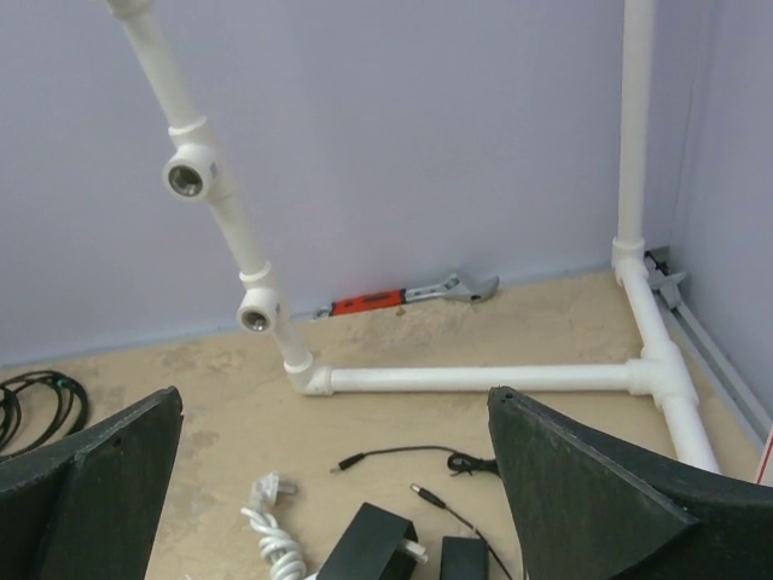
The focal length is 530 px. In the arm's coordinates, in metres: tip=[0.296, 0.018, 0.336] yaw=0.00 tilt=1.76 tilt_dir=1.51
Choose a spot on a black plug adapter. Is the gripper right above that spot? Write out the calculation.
Black plug adapter: pixel (370, 538)
Going straight down, the gripper lands: below the image
Gap right in the image: about -0.046 m
Gap up in the image: about 0.108 m
Image right, in the arm's axes = (cos(yaw), sin(yaw)) = (cos(0.00), sin(0.00)) = (1.000, 0.000)
Image up, in the arm's axes = (-sin(yaw), cos(yaw)) = (0.000, 1.000)
Move = gap right * image right + gap up * image up = -0.046 * (1.000, 0.000) + 0.108 * (0.000, 1.000) = (-0.046, 0.108) m
Goal = tip + move = (0.296, 0.018) + (-0.046, 0.108) = (0.250, 0.126) m
Distance to move = sqrt((-0.046)^2 + 0.108^2) = 0.117 m
Lined up (within 0.02 m)? 0.117 >= 0.02, so no
